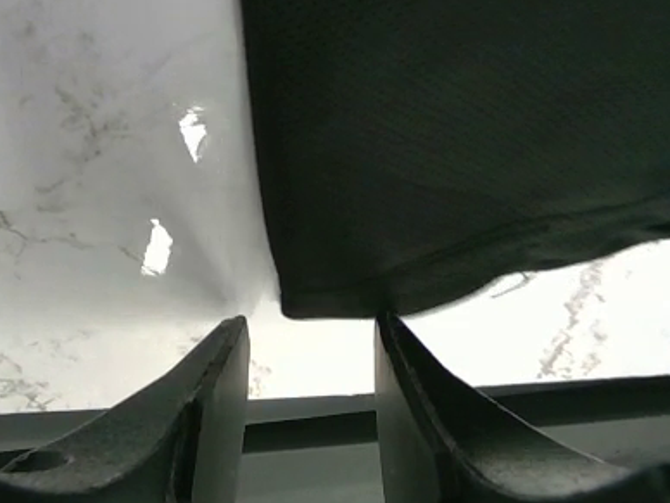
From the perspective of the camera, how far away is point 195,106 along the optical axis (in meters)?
0.105

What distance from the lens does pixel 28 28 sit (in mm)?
87

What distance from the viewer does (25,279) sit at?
0.126 metres

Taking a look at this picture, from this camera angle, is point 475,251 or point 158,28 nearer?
point 158,28

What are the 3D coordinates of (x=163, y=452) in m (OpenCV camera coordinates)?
(-0.020, 0.023, 0.077)

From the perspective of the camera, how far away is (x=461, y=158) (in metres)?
0.126

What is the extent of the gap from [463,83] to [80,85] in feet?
0.198

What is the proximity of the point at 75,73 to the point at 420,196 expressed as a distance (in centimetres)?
6.7

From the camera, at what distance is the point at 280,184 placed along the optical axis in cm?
12.2

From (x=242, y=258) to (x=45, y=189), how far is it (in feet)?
0.138

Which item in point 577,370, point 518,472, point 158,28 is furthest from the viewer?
point 577,370

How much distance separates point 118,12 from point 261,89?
0.95 inches

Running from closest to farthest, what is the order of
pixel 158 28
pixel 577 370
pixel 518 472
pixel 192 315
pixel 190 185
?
pixel 518 472
pixel 158 28
pixel 190 185
pixel 192 315
pixel 577 370

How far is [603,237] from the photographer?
6.30 inches

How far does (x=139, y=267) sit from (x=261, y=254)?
0.081ft

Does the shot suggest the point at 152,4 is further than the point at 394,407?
No

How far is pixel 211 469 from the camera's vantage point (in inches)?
3.81

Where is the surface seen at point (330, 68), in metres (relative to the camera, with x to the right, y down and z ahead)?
(-0.001, -0.028, 0.103)

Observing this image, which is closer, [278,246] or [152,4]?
[152,4]

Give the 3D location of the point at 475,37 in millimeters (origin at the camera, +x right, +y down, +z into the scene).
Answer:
(22, -33, 106)

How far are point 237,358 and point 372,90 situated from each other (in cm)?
5.5

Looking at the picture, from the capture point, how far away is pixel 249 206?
127 millimetres

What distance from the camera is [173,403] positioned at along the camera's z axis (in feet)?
0.311
